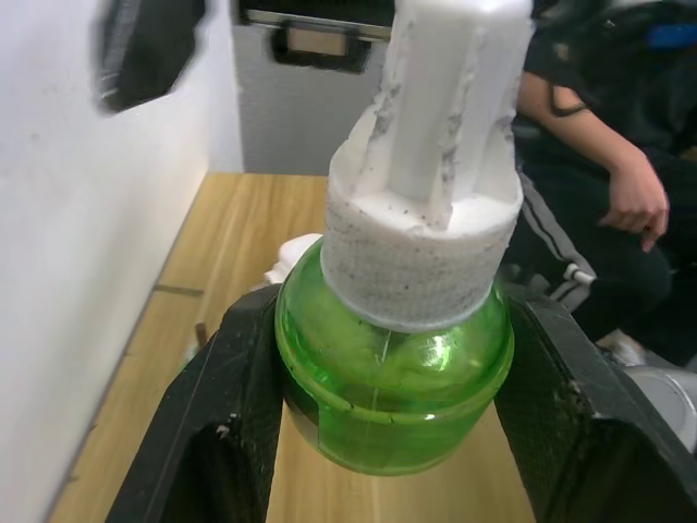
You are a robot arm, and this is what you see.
Q: How much depth separates pixel (x=536, y=362) from pixel (x=107, y=266) in cm? Roughly is fine. Leave out the unit.
A: 24
Q: Which is at a greater distance from the camera, pixel (x=246, y=194) or pixel (x=475, y=321)?
A: pixel (x=246, y=194)
Q: Depth check: is pixel (x=210, y=277) in front of pixel (x=197, y=158) from the camera's point of view?
A: Yes
Q: Give me the range from the camera to pixel (x=178, y=238). [cm] Roughly is fine. Leave out the unit.
A: 44
Q: how far apart pixel (x=475, y=321) and pixel (x=246, y=194)
[cm] Roughly is fine. Leave out the unit.
A: 48
